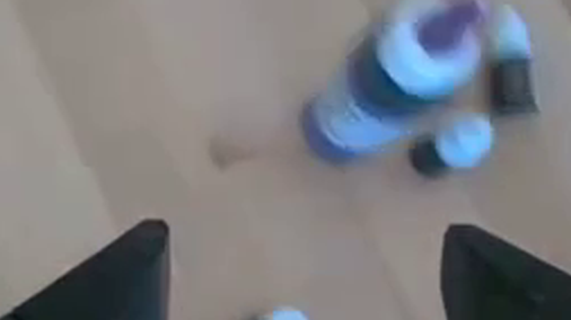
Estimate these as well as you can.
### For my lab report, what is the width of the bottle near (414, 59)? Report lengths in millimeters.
31 mm

